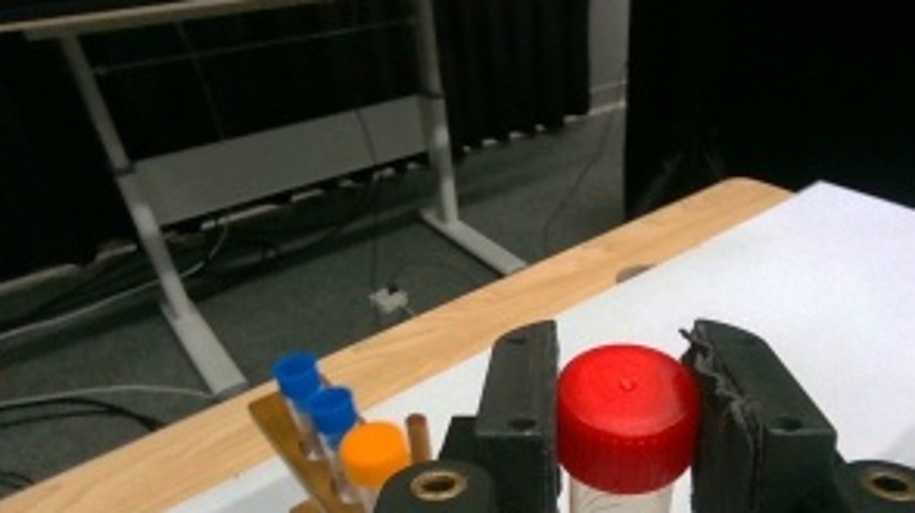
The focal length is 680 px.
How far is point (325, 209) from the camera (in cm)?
215.3
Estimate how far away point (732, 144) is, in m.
1.55
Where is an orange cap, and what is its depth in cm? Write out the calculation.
Position in the image: (375, 446)
Edge pixels: (343, 467), (402, 438)
Apparent span = √((402 - 343)² + (467 - 438)²) = 66 px
Real span ≈ 2.0 cm
Depth = focal length × real span / apparent span = 680 × 2.0 / 66 = 20.6 cm
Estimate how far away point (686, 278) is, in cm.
54.2
